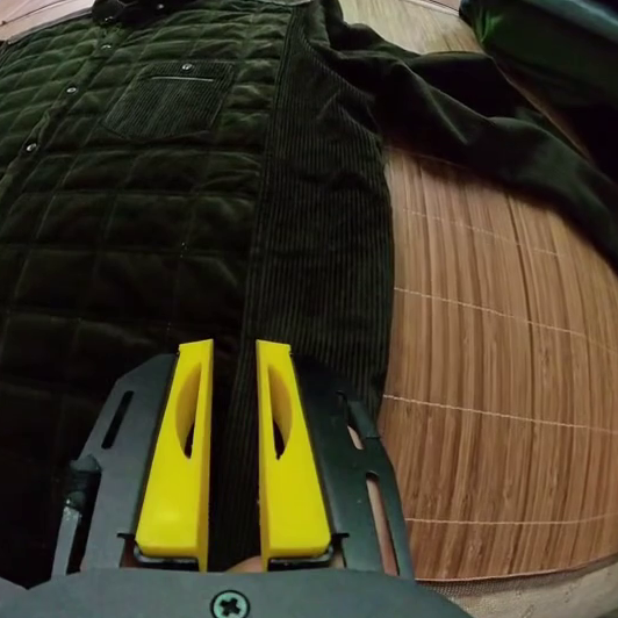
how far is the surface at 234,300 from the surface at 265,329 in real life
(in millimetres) Best guess: 25 millimetres.
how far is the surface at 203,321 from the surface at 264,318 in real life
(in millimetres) Best guess: 34 millimetres.
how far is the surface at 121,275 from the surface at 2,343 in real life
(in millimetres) Best guess: 94 millimetres.
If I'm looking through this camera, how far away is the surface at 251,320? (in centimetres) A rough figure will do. It's roughly 18 centimetres from the lens.
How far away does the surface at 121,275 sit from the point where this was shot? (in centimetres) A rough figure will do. I'd say 17 centimetres.
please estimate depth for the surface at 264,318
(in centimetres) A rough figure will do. Roughly 18 centimetres.
